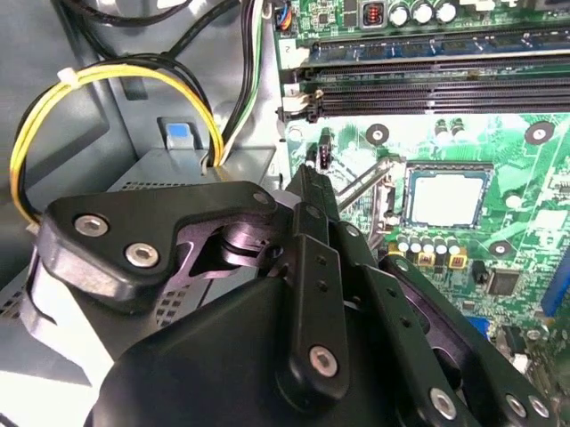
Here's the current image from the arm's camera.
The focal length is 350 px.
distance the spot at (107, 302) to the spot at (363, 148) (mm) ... 155
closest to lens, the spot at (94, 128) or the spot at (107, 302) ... spot at (107, 302)
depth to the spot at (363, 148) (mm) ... 192
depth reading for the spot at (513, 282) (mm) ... 223
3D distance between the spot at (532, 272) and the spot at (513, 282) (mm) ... 12
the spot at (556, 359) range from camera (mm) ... 215
